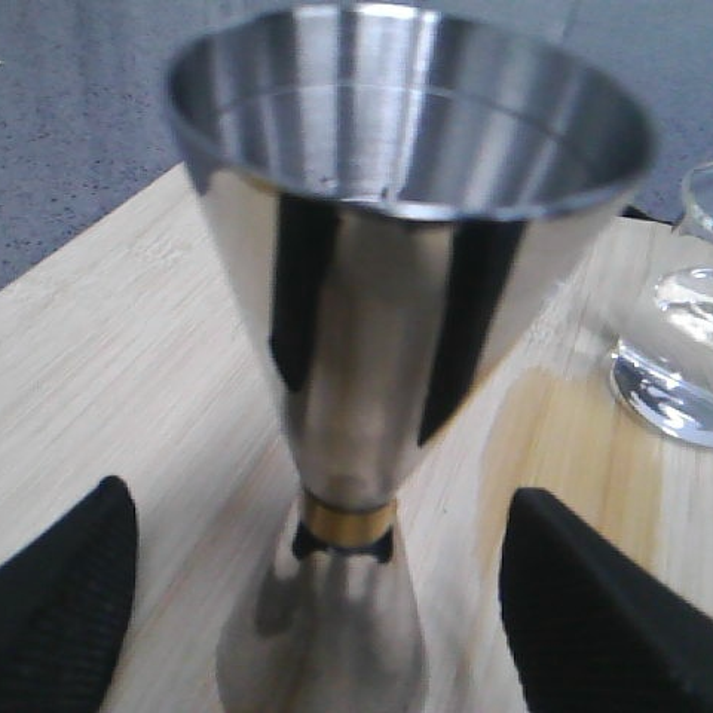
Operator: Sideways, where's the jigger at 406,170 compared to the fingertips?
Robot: 1.0 cm to the right.
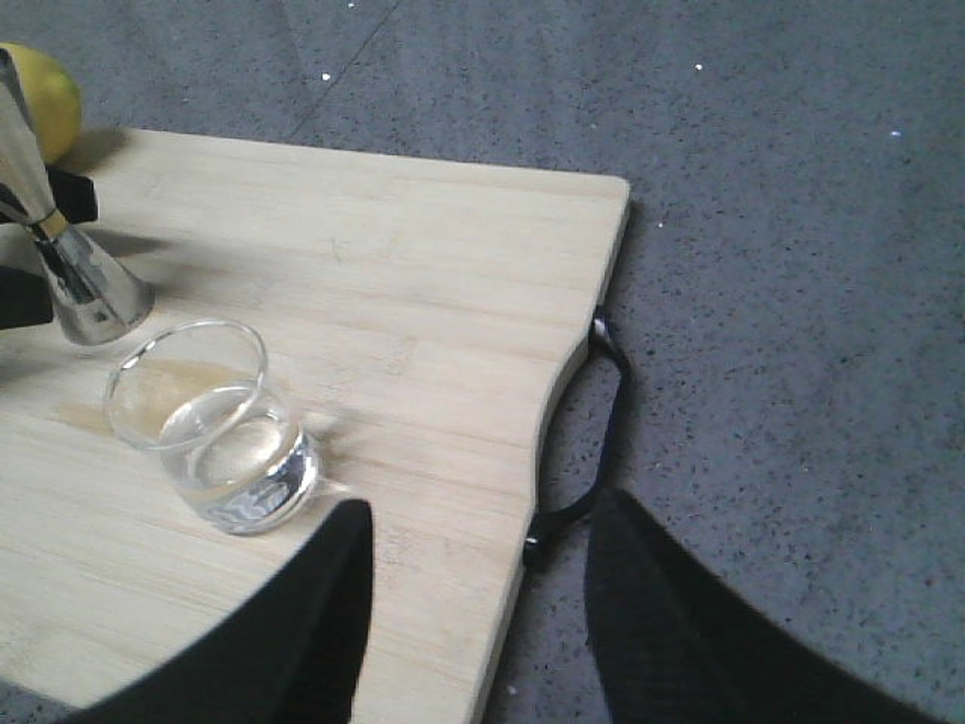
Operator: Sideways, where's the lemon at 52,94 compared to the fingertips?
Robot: 21.8 cm to the left.
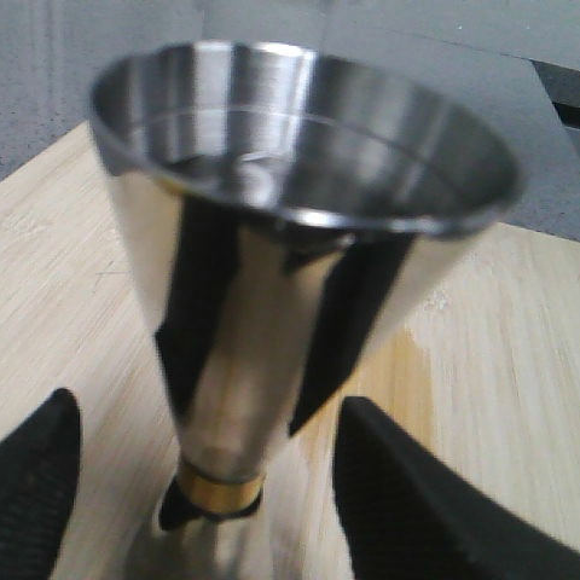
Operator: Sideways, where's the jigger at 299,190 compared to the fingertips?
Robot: 1.5 cm to the right.
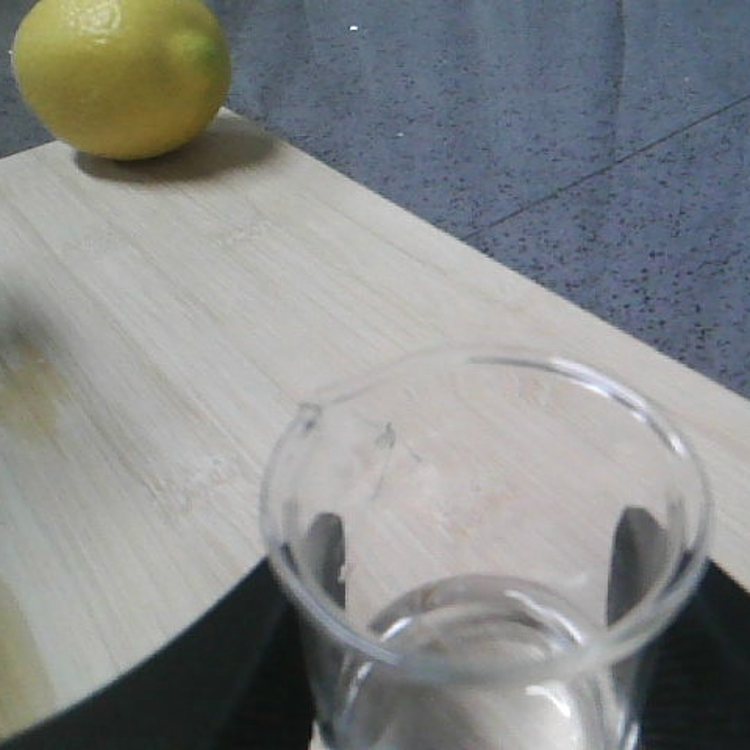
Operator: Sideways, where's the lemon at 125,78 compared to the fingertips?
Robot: 11.8 cm to the left.
